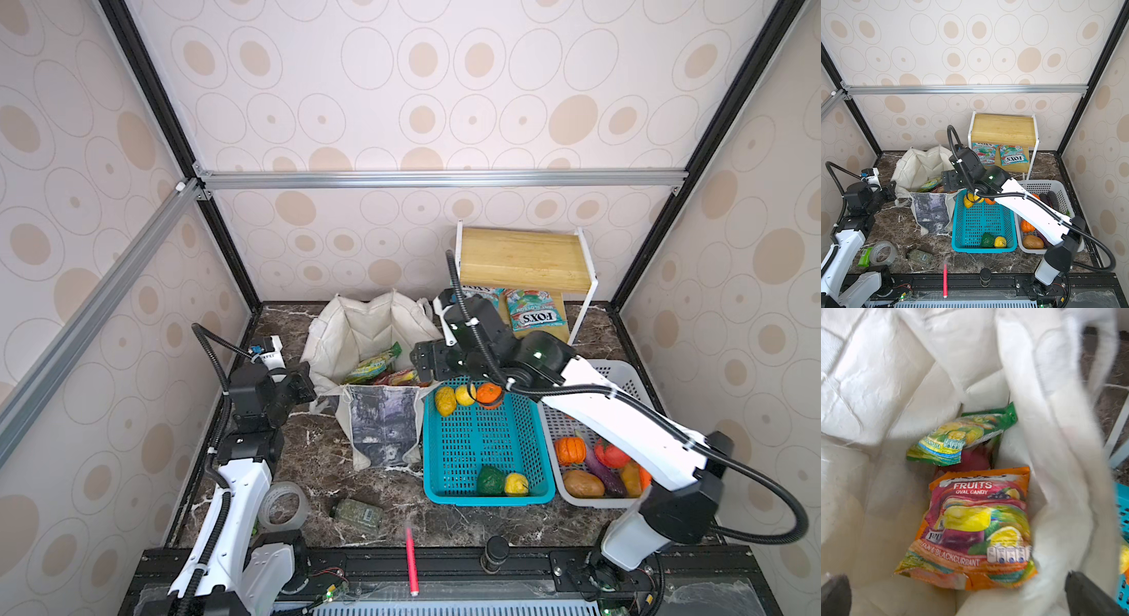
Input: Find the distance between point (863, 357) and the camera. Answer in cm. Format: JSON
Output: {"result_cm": 23.7}
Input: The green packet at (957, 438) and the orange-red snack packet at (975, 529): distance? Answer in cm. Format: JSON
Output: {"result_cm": 12.4}
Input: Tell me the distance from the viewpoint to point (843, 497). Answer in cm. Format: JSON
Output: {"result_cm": 24.6}
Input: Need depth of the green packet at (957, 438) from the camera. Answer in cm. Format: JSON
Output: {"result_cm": 29.8}
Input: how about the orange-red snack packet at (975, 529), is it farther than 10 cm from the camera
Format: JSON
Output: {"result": true}
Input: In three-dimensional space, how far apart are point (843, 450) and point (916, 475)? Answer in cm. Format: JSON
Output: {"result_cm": 12.5}
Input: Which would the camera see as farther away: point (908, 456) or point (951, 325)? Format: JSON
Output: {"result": "point (908, 456)"}
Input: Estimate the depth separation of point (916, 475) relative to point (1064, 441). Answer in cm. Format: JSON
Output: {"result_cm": 20.8}
